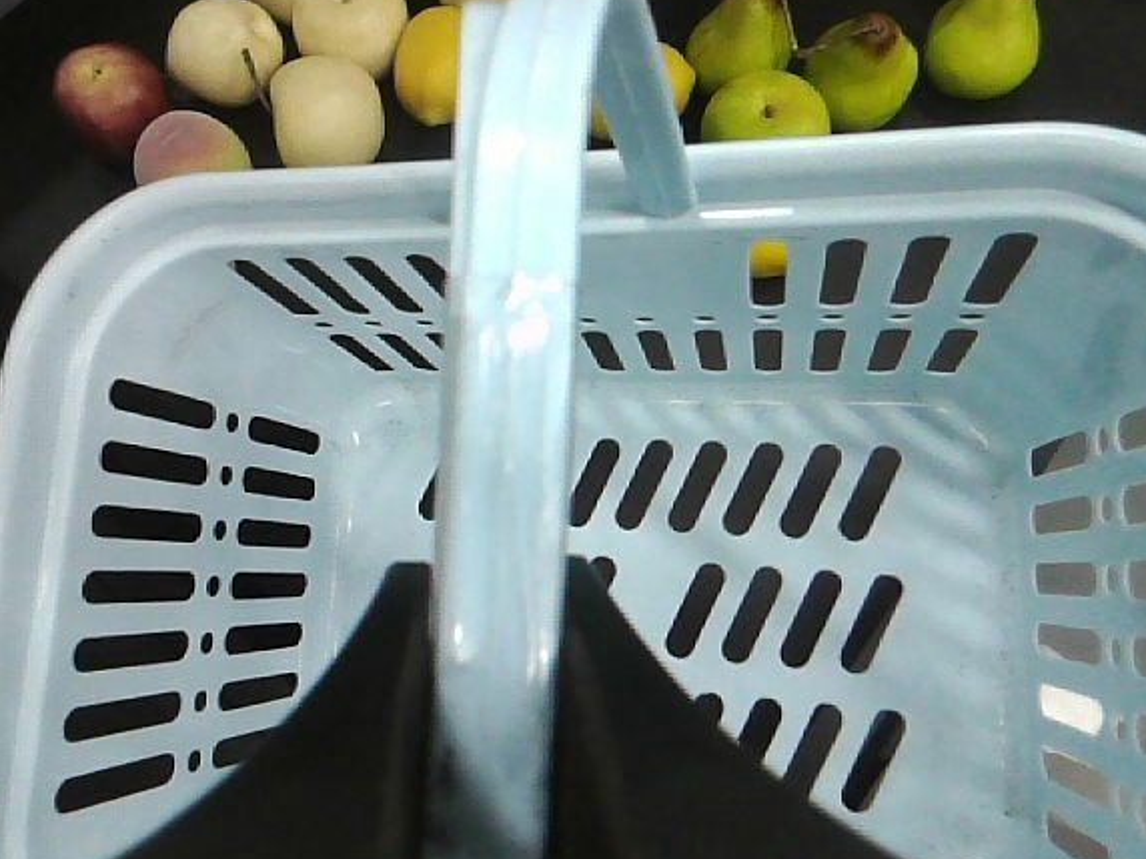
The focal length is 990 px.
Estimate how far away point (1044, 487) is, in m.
0.276
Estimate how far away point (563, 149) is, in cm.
10.2
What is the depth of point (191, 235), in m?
0.253
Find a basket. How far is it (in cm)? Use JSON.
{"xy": [852, 481], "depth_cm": 32.3}
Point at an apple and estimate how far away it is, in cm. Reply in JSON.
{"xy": [107, 89], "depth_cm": 66.1}
